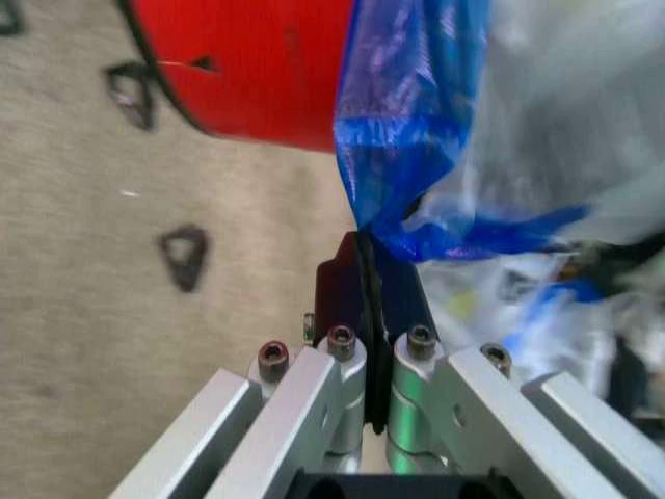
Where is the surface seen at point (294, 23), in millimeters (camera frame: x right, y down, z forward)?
(-17, -79, 153)

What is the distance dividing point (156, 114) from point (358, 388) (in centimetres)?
43.0

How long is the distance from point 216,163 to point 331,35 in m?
0.367

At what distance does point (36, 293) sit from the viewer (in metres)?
0.288

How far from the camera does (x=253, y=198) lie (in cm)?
52.4

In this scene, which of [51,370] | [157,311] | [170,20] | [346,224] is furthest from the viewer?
[346,224]

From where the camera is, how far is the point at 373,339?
0.099 m

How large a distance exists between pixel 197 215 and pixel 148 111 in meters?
0.111

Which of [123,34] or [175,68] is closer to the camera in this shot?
[175,68]

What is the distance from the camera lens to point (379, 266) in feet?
0.382

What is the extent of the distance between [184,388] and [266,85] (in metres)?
0.288

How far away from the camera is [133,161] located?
15.11 inches

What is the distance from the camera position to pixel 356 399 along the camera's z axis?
3.59 inches

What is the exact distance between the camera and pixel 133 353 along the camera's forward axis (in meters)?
0.338

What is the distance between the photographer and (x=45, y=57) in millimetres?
333

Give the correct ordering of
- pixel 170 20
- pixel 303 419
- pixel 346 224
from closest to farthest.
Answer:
pixel 303 419 → pixel 170 20 → pixel 346 224

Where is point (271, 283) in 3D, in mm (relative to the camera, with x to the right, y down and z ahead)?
(-90, 34, 510)

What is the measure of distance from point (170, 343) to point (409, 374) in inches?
13.76

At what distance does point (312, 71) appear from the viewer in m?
0.168

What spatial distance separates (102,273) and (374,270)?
327 mm

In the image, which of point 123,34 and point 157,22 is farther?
point 123,34

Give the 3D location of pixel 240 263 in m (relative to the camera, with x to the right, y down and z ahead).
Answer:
(-0.128, 0.011, 0.474)

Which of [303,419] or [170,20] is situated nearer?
[303,419]
